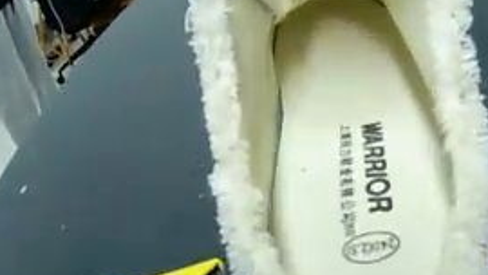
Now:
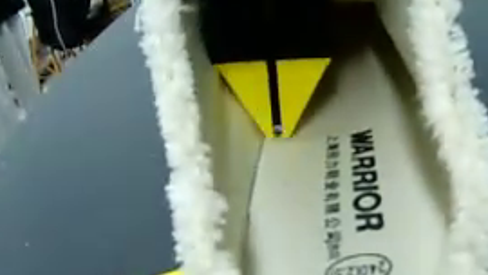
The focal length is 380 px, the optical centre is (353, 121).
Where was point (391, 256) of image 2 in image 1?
[399, 233]
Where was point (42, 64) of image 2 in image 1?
[49, 48]
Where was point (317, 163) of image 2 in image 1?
[332, 151]
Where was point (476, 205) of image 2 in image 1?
[472, 193]
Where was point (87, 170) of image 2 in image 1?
[114, 157]
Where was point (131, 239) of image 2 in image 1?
[162, 220]
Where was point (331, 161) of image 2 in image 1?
[345, 150]
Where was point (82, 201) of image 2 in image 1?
[112, 187]
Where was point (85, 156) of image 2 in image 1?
[111, 144]
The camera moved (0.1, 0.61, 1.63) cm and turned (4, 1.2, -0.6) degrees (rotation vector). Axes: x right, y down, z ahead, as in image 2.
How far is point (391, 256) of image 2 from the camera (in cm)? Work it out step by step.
In image 1: (399, 233)
Lens distortion: too large to triangulate
Estimated depth ≈ 8.8 cm
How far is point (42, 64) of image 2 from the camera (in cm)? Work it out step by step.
In image 1: (49, 48)
Lens distortion: too large to triangulate
Estimated depth ≈ 200.4 cm
